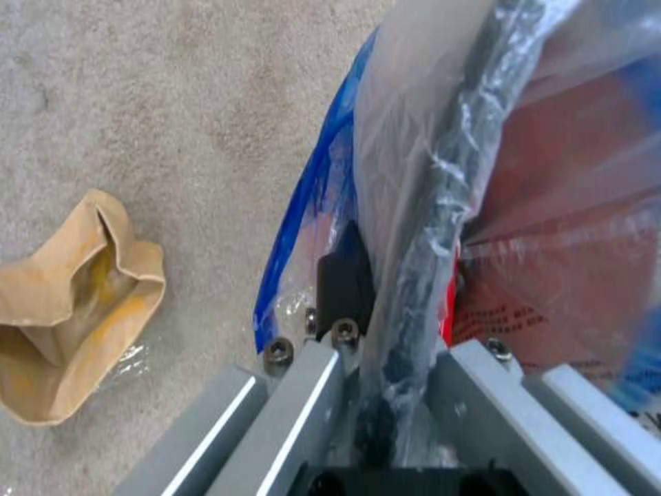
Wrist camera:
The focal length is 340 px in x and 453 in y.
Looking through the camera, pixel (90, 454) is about 0.373 meters away.
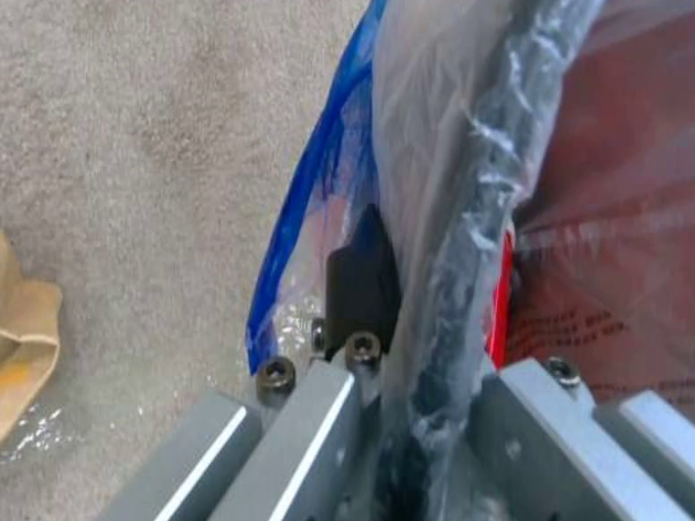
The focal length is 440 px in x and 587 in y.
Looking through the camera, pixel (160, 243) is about 0.383 meters away.
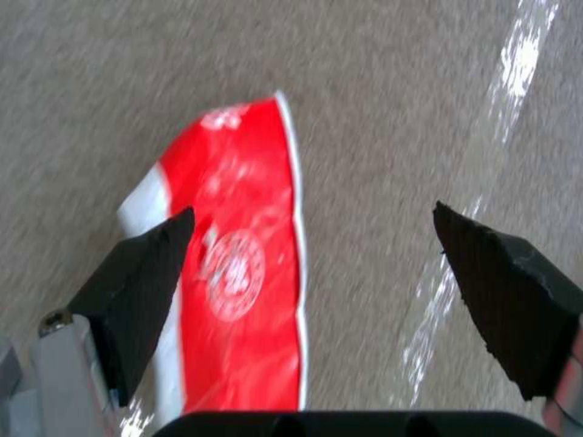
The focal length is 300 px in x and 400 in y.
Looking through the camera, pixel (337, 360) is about 0.239 meters away.
